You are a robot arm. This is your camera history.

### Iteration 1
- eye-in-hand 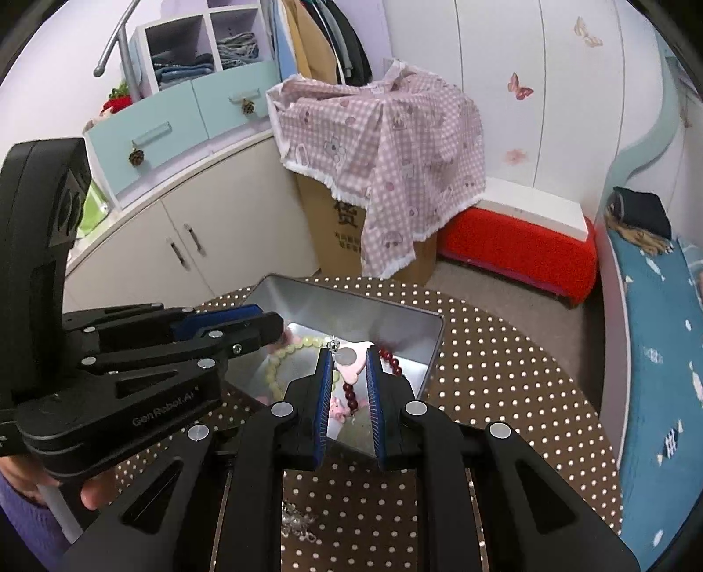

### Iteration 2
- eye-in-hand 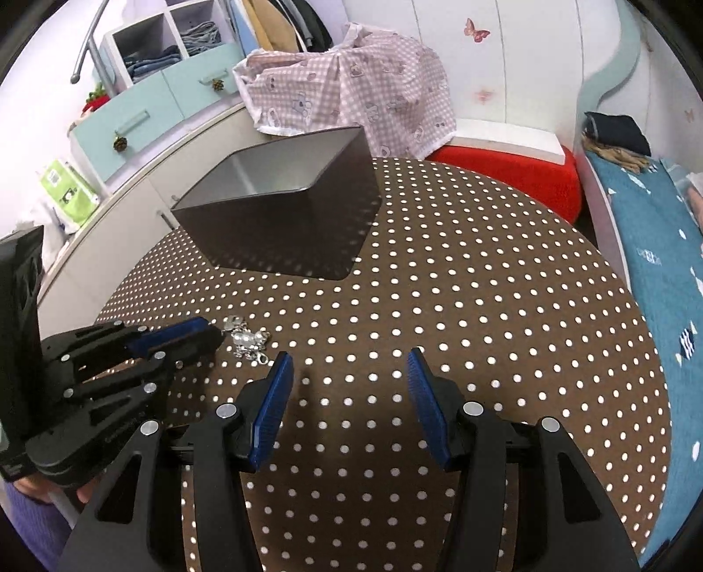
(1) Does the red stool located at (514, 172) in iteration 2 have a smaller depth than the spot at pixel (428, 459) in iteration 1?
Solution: No
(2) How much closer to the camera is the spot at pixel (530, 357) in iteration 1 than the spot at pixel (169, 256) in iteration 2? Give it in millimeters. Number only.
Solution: 90
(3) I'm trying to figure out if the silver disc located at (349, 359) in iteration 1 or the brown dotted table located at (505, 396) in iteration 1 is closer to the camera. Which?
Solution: silver disc
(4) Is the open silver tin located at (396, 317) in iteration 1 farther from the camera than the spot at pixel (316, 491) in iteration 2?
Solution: Yes
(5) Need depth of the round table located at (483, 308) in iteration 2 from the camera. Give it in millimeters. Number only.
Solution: 136
